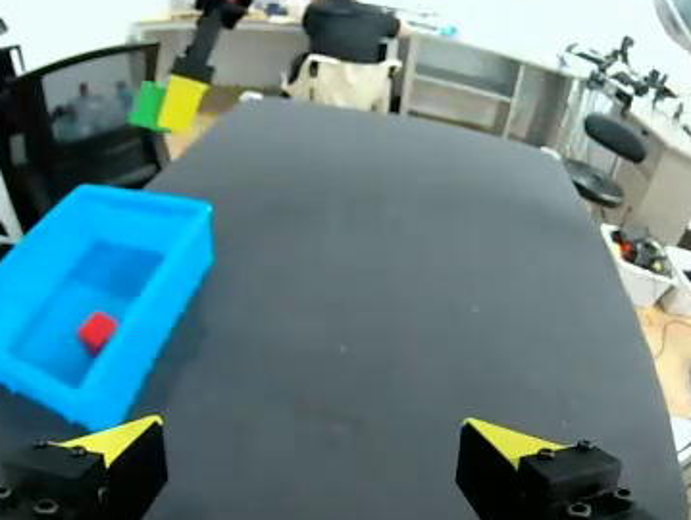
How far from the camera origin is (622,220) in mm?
1746

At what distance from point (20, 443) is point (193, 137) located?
7.796 ft

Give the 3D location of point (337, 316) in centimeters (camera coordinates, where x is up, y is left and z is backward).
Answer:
(-5.3, 0.7, -37.8)

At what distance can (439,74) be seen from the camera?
105.00 inches

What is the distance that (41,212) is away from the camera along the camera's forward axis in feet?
3.21

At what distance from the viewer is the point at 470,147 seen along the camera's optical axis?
76.7 centimetres

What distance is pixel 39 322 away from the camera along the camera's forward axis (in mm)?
309

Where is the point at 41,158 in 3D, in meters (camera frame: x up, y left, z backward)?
(0.303, 0.862, -0.901)

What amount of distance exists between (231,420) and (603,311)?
0.45 metres

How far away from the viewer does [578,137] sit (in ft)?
7.46

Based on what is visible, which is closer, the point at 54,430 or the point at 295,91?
the point at 54,430

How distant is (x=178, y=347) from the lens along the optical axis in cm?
32.4

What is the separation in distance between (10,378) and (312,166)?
1.612 feet

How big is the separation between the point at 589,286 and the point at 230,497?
487 millimetres

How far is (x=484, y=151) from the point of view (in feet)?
2.50

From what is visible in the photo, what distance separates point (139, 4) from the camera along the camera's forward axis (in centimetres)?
214.4

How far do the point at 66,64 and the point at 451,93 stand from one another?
105.06 inches

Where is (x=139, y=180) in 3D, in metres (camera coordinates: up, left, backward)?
(0.258, 0.643, -1.146)

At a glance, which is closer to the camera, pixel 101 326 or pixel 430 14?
pixel 101 326

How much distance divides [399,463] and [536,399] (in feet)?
0.49

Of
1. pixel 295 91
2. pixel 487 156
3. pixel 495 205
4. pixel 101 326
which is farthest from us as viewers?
pixel 295 91

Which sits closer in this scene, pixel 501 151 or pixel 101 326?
pixel 101 326

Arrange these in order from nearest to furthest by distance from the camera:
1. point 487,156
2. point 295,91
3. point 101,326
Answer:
point 101,326, point 487,156, point 295,91
